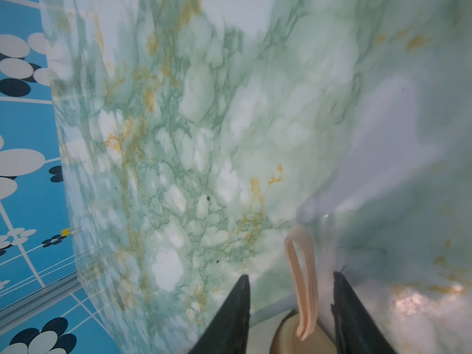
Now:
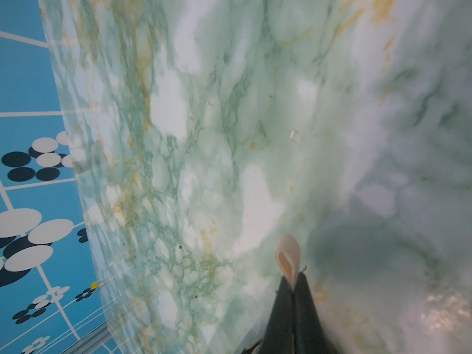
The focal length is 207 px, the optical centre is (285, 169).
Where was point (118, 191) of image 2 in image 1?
[118, 118]
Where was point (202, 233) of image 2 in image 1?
[252, 183]
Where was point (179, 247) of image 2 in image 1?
[206, 198]
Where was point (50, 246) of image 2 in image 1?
[14, 180]
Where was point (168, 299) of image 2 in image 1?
[172, 260]
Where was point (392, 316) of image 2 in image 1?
out of view
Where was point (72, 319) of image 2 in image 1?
[37, 265]
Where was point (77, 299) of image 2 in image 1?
[44, 245]
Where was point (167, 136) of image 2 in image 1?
[225, 30]
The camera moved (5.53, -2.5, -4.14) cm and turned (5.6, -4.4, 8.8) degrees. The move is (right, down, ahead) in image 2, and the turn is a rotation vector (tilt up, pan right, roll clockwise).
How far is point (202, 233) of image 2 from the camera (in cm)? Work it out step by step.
Match in image 1: (252, 183)
Lens distortion: small
Without the rotation = (252, 183) rotated by (-5.6, 4.4, -8.8) degrees = (272, 207)
Parallax in x = 272 - 202 = 70 px
Pixels from centre = 272 - 285 = -13 px
Depth = (focal length * move right - pixels from centre * move ahead) / parallax = (207 * 5.53 - (-13) * (-4.14)) / 70 = (1144.71 - 53.82) / 70 = 1090.89 / 70 = 15.6 cm
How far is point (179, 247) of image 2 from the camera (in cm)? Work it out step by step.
Match in image 1: (206, 198)
Lens distortion: small
Without the rotation = (206, 198) rotated by (-5.6, 4.4, -8.8) degrees = (229, 229)
Parallax in x = 229 - 179 = 50 px
Pixels from centre = 229 - 285 = -56 px
Depth = (focal length * move right - pixels from centre * move ahead) / parallax = (207 * 5.53 - (-56) * (-4.14)) / 50 = (1144.71 - 231.84) / 50 = 912.87 / 50 = 18.3 cm
